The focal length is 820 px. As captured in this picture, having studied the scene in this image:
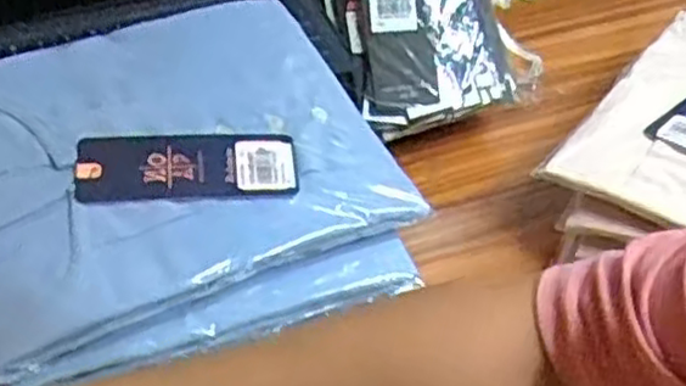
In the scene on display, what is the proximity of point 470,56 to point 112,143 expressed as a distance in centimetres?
29.2

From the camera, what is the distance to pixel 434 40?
0.617 m

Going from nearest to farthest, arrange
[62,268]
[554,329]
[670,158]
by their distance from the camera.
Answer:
[554,329], [62,268], [670,158]

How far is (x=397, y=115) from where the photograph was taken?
24.11 inches

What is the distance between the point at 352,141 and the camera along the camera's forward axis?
502 mm

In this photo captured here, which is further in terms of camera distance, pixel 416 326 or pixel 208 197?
pixel 208 197

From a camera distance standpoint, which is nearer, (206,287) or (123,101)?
(206,287)

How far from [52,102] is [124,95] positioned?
0.137 feet

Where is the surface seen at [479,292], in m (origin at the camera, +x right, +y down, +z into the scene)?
(0.053, 0.039, 0.318)

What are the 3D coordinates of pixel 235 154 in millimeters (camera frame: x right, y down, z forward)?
(-61, -22, 466)

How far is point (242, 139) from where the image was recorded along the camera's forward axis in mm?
478

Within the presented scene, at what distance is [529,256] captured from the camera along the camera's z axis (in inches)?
23.53

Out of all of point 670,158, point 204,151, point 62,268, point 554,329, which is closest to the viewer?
point 554,329

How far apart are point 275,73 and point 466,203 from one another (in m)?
0.186

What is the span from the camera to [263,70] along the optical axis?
1.747 feet

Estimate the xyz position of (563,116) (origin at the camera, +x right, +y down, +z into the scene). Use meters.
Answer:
(0.190, -0.066, 0.704)

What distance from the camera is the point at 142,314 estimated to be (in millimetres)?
415

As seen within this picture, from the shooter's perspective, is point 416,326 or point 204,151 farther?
point 204,151

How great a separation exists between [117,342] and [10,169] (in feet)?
0.393

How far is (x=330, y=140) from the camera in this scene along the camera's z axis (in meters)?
0.496

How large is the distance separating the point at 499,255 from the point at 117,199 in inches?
11.22

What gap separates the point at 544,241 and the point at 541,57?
216 mm

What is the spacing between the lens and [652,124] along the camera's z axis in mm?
578
